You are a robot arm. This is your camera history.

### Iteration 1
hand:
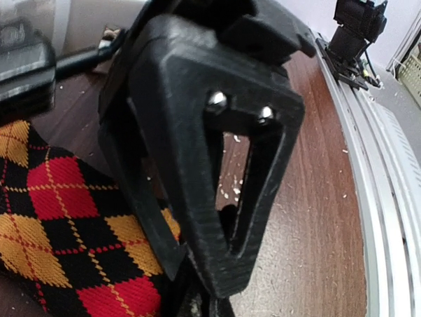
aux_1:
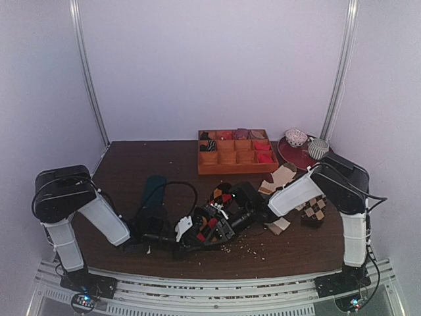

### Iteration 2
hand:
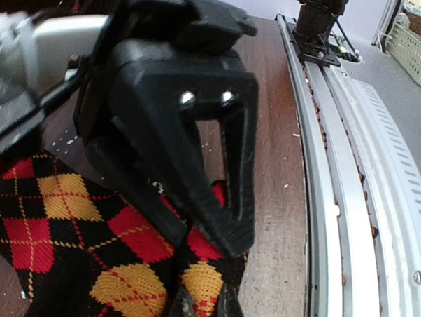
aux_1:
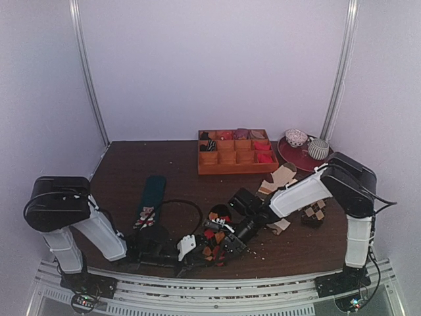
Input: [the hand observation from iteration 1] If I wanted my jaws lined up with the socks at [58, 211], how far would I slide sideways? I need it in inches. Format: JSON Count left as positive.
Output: {"left_in": 2.9}
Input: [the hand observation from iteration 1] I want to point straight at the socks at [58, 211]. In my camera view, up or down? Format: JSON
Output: {"estimate": "up"}
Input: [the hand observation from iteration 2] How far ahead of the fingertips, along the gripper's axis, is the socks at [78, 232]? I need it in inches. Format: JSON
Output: {"estimate_in": 1.0}
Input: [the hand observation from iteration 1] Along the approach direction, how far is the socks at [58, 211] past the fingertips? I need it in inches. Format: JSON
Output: {"estimate_in": 0.8}
